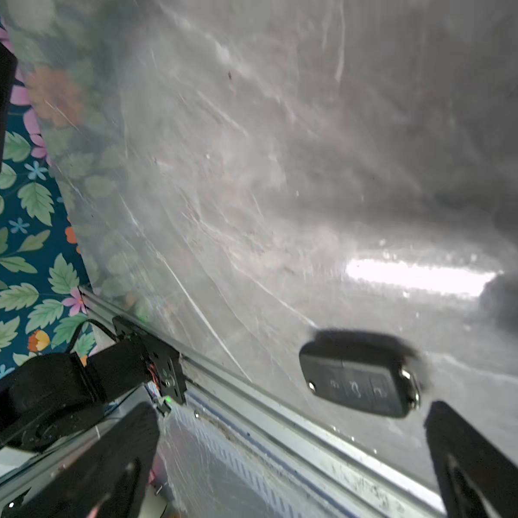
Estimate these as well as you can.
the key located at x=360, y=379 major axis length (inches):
2.7
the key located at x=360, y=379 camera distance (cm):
14.9
